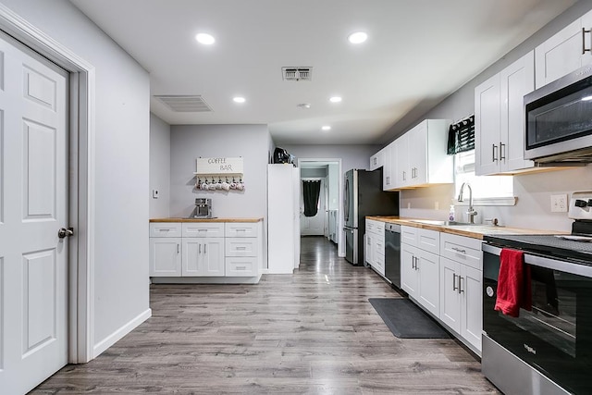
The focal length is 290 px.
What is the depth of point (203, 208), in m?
4.367
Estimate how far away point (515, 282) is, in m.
1.494
